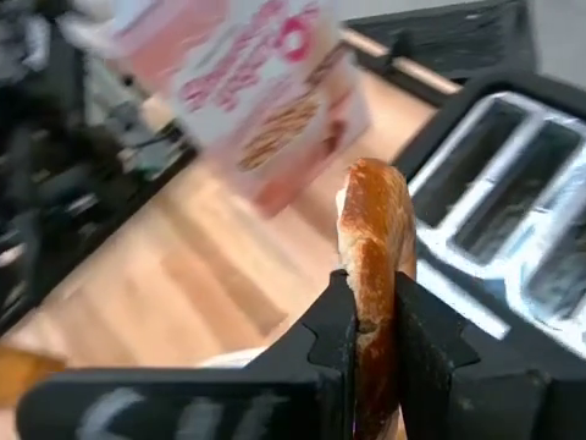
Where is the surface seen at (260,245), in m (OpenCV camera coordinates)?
(-0.040, 0.033, 0.518)

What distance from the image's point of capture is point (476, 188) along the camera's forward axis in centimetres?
28.8

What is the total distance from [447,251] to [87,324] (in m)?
0.49

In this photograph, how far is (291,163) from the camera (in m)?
0.48

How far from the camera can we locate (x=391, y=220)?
4.05 inches

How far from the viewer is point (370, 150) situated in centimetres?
52.0

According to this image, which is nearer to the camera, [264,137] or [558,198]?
[558,198]

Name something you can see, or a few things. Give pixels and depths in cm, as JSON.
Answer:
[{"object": "toasted bagel", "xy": [375, 249], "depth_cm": 9.3}]

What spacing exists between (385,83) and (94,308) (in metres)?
0.51

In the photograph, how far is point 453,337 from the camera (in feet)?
0.21

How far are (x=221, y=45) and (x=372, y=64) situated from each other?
11.45 inches

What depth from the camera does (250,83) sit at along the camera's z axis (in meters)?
0.38

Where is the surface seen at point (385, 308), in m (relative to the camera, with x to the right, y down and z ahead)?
(0.021, 0.020, 0.086)

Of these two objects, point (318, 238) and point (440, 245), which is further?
point (318, 238)

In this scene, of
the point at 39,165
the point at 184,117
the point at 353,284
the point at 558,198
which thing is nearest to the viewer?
the point at 353,284

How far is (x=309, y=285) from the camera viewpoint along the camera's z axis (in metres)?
0.47

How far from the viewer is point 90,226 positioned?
588 millimetres

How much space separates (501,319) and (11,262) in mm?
419
